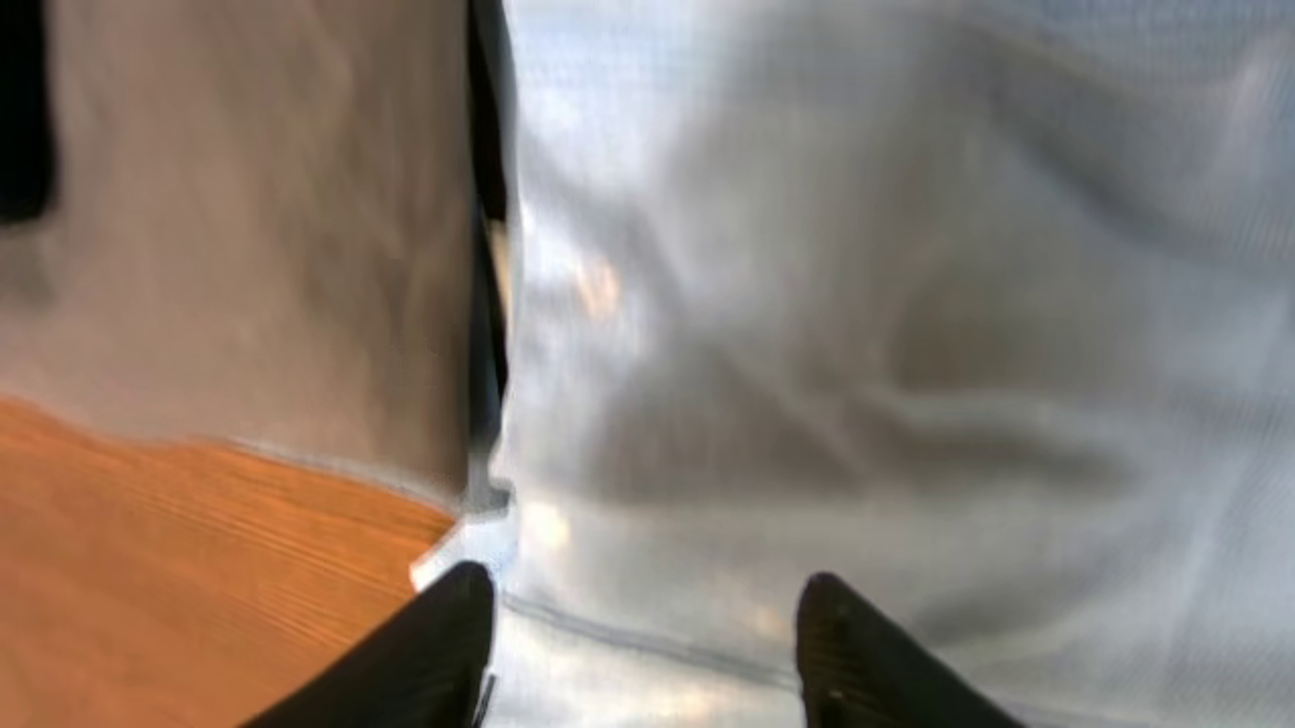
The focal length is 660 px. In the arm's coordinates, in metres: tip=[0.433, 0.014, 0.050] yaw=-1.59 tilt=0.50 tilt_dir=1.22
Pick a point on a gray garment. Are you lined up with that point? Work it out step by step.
Gray garment: at (905, 334)
Going straight down, the gripper lands at: (761, 460)
Offset right in the image: about 0.025 m
Offset up in the image: about 0.031 m
Image right, in the arm's axes = (cos(yaw), sin(yaw)) = (cos(-1.59), sin(-1.59)) = (-0.019, -1.000)
Image up, in the arm's axes = (-sin(yaw), cos(yaw)) = (1.000, -0.019)
Move = offset right * image right + offset up * image up = 0.025 * (-0.019, -1.000) + 0.031 * (1.000, -0.019) = (0.031, -0.026) m
Goal = tip + move = (0.433, 0.014) + (0.031, -0.026) = (0.464, -0.012) m
Distance to move = sqrt(0.031^2 + (-0.026)^2) = 0.040 m
Lined up (within 0.02 m)? 0.040 >= 0.02, so no
